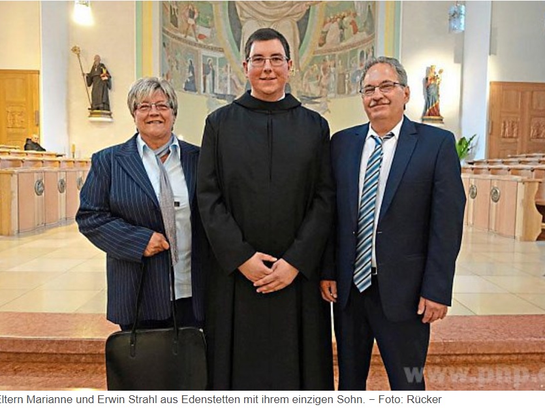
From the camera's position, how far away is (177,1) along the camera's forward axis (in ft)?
45.6

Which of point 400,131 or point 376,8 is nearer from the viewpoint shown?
point 400,131

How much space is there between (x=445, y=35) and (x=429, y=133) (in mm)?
13251

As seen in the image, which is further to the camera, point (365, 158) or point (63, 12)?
point (63, 12)

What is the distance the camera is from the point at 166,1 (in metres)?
13.5

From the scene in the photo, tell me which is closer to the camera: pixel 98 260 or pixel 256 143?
pixel 256 143

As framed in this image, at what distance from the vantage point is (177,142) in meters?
1.88

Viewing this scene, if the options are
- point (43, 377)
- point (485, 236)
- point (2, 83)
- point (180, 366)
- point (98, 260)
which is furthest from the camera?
point (2, 83)

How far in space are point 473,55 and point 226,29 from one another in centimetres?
709

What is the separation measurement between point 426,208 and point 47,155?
10.2 metres

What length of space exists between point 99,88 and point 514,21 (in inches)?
438

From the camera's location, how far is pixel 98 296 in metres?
3.62

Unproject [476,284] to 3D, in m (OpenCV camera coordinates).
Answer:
(1.69, 0.66, 4.11)

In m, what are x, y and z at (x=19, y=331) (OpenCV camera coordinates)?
(-1.40, 0.70, 2.77)

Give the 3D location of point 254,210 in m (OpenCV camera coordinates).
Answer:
(-0.06, 0.02, 1.77)

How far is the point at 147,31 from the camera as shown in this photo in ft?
43.1

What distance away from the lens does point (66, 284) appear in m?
3.98

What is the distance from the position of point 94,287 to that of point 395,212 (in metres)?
2.91

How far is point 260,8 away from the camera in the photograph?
49.8ft

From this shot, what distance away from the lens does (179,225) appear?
1815 millimetres

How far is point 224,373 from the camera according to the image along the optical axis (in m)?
1.80

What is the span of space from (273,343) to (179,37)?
13.6m

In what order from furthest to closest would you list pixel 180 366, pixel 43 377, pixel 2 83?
pixel 2 83
pixel 43 377
pixel 180 366
